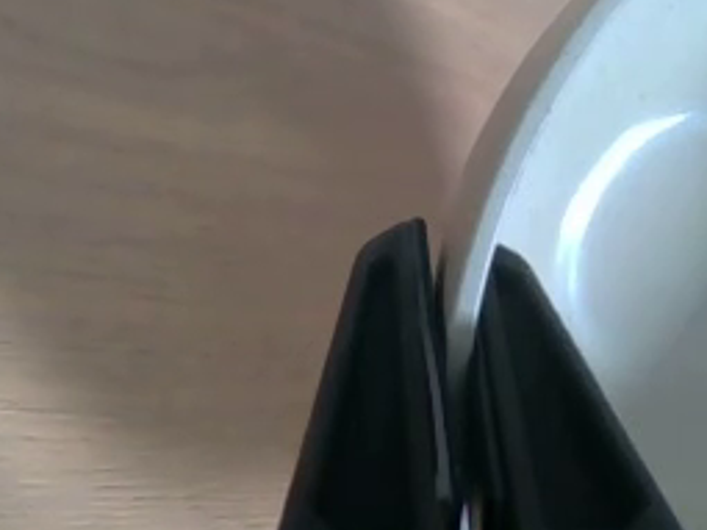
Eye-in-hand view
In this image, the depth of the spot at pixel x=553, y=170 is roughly 14.0cm.
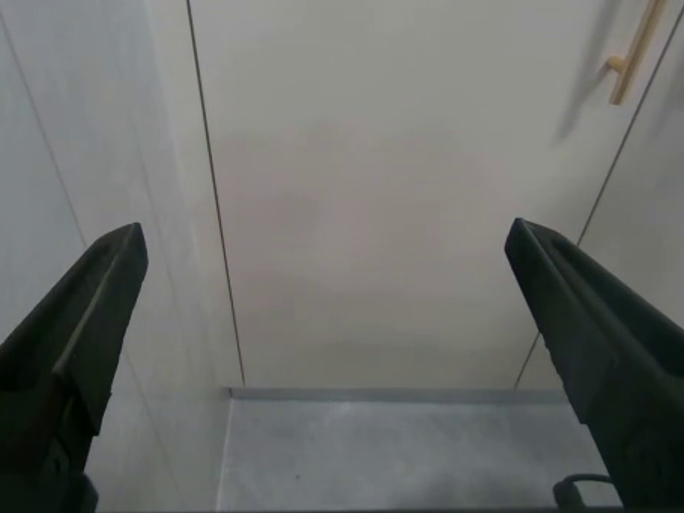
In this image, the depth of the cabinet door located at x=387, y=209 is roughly 52.8cm.
